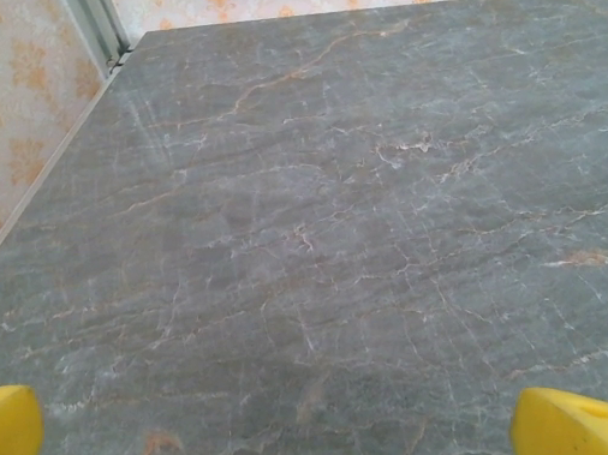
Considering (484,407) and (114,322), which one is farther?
(114,322)

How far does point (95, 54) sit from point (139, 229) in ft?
1.067

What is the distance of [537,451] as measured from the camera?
0.089m

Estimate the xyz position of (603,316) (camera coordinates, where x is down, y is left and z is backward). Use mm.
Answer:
(43, -143, -235)

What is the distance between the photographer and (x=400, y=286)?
0.261 meters

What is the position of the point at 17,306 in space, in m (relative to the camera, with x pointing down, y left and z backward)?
(0.051, 0.183, -0.288)

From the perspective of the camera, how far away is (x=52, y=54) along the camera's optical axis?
0.473 meters

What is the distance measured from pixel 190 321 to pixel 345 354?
8.9cm

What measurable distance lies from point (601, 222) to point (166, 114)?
330 mm

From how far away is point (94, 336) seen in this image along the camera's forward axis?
0.870 feet

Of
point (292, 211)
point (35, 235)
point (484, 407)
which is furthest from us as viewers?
point (35, 235)

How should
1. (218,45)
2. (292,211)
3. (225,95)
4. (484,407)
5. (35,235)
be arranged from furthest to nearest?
(218,45)
(225,95)
(35,235)
(292,211)
(484,407)

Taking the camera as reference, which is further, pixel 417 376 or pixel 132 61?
pixel 132 61

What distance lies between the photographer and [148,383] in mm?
242

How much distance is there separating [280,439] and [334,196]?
157mm

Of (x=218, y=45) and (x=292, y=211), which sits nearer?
(x=292, y=211)

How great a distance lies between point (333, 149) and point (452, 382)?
183 millimetres

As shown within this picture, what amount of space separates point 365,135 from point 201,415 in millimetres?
224

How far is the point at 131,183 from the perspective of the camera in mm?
354

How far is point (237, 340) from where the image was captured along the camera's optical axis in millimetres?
252

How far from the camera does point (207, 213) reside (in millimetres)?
320

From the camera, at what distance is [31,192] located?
1.220ft

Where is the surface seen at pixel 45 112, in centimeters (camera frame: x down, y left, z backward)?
(-11.8, 26.4, -46.3)
